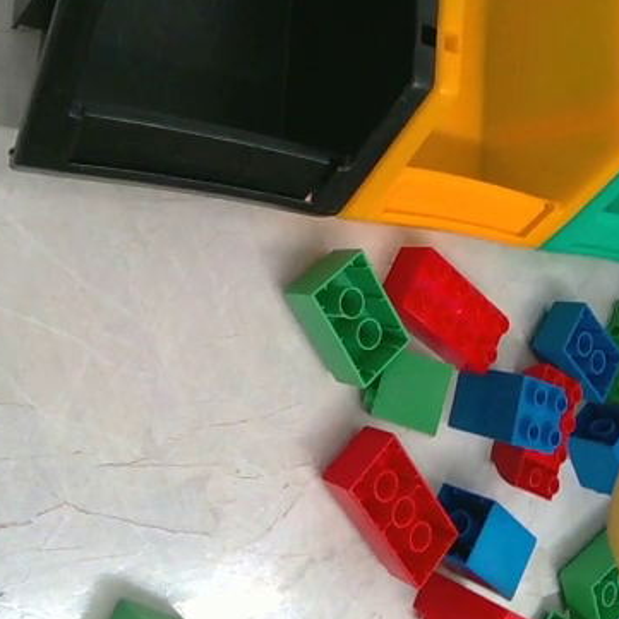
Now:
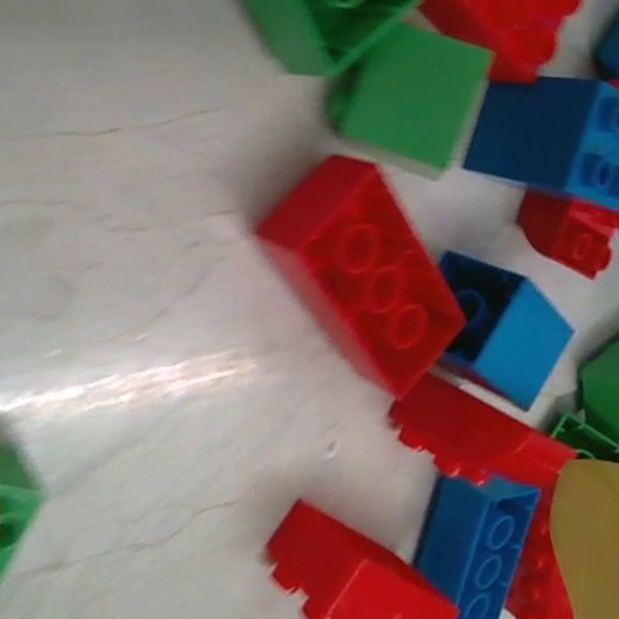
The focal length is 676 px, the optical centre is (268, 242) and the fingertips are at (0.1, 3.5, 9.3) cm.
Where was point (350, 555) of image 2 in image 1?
out of view
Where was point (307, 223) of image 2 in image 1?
[353, 471]
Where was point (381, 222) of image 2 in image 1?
[399, 468]
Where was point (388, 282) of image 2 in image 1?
[405, 507]
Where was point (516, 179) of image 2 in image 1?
[483, 435]
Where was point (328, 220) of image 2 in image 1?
[366, 469]
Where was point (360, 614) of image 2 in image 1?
out of view
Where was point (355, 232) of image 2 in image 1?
[383, 475]
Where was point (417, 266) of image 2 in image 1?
[423, 496]
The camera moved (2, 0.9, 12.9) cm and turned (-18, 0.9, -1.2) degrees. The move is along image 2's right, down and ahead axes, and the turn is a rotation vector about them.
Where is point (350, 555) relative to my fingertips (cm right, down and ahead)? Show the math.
In image 1: out of view, so can't triangulate
Estimated depth ≈ 19.2 cm
Right of the camera = (x - centre x) * depth / focal length = (350 - 268) * 19.2 / 676 = 2.3 cm
Down from the camera = (y - centre y) * depth / focal length = (555 - 242) * 19.2 / 676 = 8.9 cm
Offset = (right, down, depth) - fingertips = (2.3, 8.9, 19.2) - (0.1, 3.5, 9.3) = (2.2, 5.4, 9.9) cm
Would the fingertips close on that exact spot? no
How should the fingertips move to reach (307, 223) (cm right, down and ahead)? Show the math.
In image 1: (353, 471)
Lens distortion: small
Without the rotation = (353, 471) rotated by (18, -0.9, 1.2) degrees = (336, 252)
Disparity in x = 336 - 307 = 29 px
Pixels from centre = 336 - 268 = 68 px
Depth = (focal length * move right - pixels from centre * move ahead) / disparity = (676 * 2 - 68 * 12.9) / 29 = (1352 - 877.2) / 29 = 474.8 / 29 = 16.4 cm
Right of the camera = (x - centre x) * depth / focal length = (307 - 268) * 16.4 / 676 = 0.9 cm
Down from the camera = (y - centre y) * depth / focal length = (223 - 242) * 16.4 / 676 = -0.5 cm
Offset = (right, down, depth) - fingertips = (0.9, -0.5, 16.4) - (0.1, 3.5, 9.3) = (0.8, -4.0, 7.1) cm
Would the fingertips close on that exact spot? no
